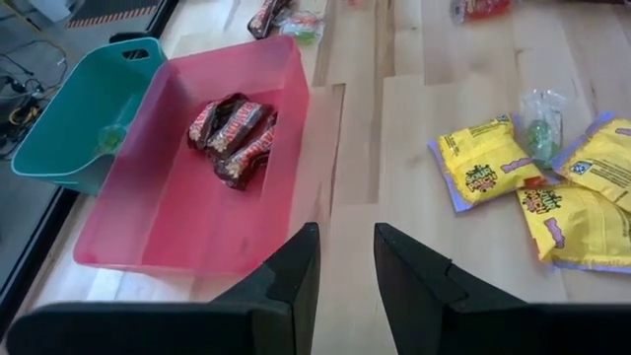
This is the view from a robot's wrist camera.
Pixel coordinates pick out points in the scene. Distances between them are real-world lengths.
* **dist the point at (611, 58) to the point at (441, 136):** 16 cm.
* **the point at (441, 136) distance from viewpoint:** 30 cm.
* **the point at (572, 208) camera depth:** 22 cm.
